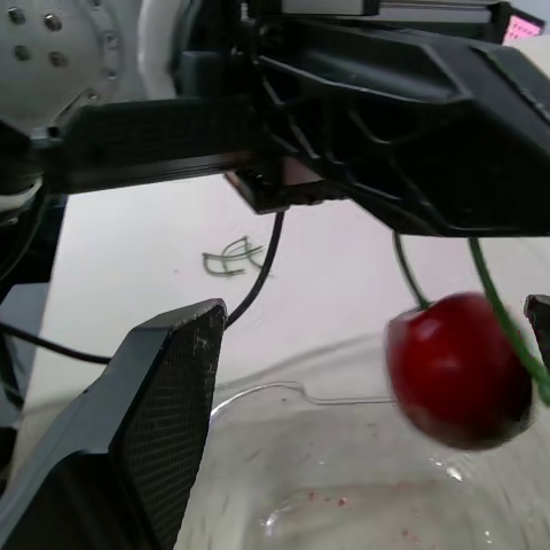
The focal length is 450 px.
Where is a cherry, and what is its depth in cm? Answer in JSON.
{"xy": [456, 368], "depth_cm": 7.3}
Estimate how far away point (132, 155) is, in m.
0.09
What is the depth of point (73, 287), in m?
0.37
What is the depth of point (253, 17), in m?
0.09
